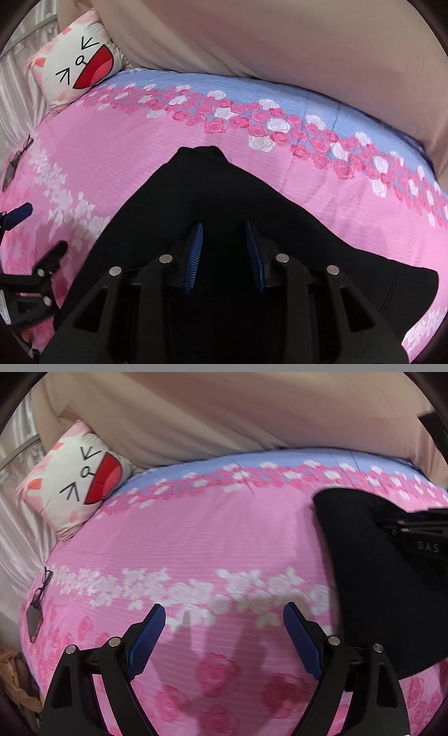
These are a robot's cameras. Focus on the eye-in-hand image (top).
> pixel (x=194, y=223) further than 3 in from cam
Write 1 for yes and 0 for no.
1
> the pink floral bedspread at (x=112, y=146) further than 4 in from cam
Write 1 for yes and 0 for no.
1
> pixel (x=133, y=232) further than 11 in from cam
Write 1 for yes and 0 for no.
0
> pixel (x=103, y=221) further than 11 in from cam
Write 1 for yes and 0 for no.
0
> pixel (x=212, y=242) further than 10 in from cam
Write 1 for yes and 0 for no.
0
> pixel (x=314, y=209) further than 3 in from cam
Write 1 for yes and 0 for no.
1
